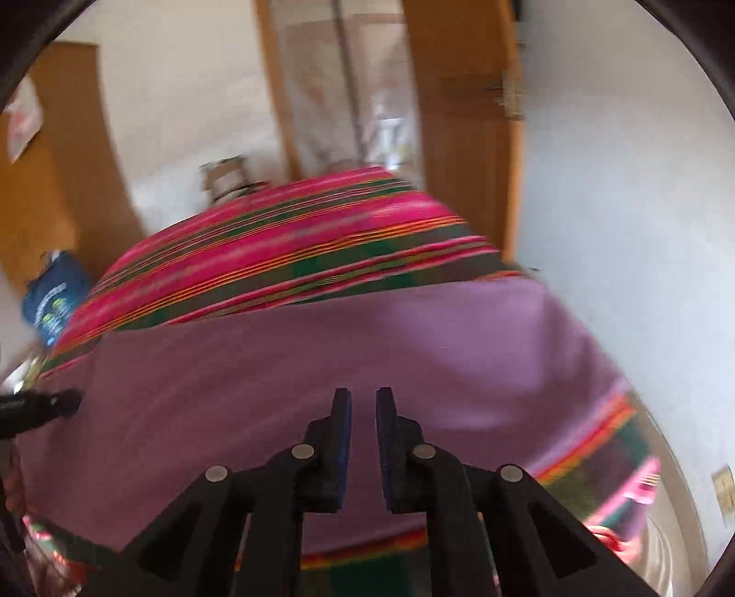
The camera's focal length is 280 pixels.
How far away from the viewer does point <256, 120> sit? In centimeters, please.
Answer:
107.2 centimeters.
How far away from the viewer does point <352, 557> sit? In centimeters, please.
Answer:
9.6 centimeters.
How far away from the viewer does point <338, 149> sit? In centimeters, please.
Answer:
151.5 centimeters.
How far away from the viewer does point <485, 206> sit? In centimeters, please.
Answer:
102.1 centimeters.
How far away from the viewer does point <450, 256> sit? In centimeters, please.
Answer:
27.1 centimeters.
